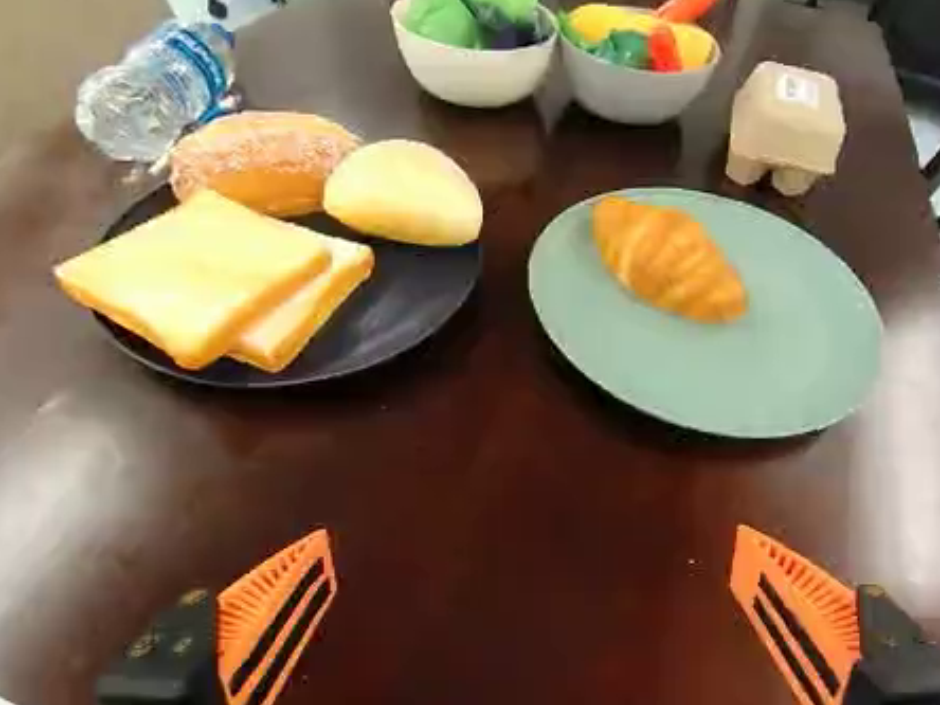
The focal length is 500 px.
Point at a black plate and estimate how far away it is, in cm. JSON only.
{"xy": [405, 320], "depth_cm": 33.8}
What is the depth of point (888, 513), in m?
0.293
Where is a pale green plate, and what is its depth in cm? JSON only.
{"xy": [801, 352], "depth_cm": 35.4}
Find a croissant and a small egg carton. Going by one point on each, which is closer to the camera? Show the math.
Croissant: pixel (672, 263), depth ≈ 35.3 cm
Small egg carton: pixel (786, 123), depth ≈ 44.2 cm
Depths: 35.3 < 44.2
Answer: croissant
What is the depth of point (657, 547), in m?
0.269
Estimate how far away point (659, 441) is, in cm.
30.8
